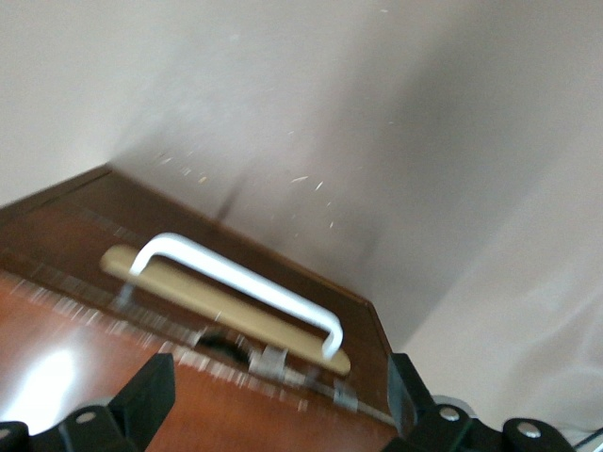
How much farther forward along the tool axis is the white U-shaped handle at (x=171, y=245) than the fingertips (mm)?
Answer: 86
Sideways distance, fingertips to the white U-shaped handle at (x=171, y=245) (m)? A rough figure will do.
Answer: 0.08 left
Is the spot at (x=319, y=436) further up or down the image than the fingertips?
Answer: down
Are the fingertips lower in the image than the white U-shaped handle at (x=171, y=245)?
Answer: yes
